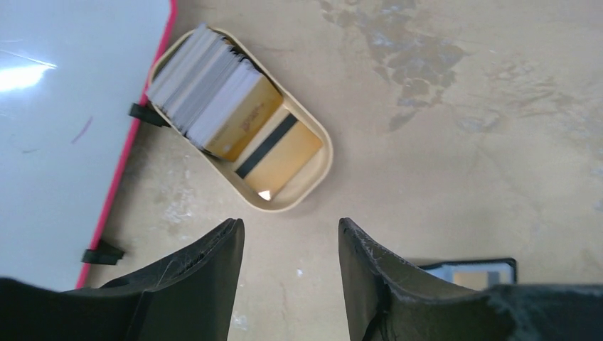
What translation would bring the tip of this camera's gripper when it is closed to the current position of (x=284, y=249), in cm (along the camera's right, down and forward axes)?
(-1.6, 5.7, 18.2)

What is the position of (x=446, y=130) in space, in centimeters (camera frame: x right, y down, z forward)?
(15.1, -4.7, 32.7)

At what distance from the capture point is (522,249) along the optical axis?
0.328 m

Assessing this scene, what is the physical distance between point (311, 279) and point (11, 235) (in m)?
0.279

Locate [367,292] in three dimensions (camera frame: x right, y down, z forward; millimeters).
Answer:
(17, 32, 82)

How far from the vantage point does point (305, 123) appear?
1.054ft

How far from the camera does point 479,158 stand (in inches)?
12.88

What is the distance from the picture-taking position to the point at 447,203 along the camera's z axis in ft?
1.077

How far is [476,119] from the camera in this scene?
0.327 meters

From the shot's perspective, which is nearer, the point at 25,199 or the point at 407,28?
the point at 25,199

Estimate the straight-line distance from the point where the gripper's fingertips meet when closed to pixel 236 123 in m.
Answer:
0.167

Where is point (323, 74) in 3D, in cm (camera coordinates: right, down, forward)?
(1.8, -10.6, 32.8)

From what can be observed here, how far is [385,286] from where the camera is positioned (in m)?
0.071

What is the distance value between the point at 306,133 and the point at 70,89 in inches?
8.50

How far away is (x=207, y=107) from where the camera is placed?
274 mm

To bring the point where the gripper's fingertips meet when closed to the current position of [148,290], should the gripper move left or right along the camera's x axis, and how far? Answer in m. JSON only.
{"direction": "left", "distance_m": 0.024}

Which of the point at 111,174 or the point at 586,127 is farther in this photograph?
the point at 586,127

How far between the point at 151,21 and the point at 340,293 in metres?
0.330

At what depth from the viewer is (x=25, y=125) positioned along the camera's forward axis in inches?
9.91

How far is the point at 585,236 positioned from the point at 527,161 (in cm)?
10.3

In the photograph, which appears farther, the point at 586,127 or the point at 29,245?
the point at 586,127

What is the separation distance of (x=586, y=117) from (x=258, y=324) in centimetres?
41.9

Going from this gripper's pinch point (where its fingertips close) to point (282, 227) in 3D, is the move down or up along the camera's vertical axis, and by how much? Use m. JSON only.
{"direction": "down", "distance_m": 0.033}

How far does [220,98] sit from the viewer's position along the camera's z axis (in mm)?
273

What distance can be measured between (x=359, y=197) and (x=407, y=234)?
0.215 feet
